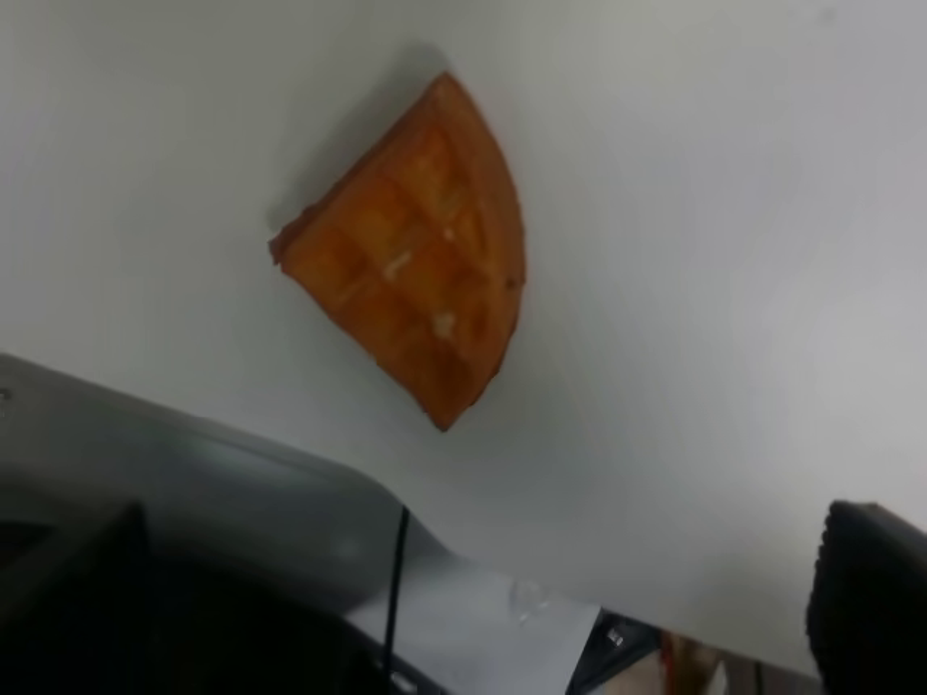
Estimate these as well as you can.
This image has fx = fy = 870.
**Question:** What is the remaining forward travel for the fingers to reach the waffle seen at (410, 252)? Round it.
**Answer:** The waffle seen at (410, 252): 6in.

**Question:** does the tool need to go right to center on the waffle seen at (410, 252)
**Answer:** nope

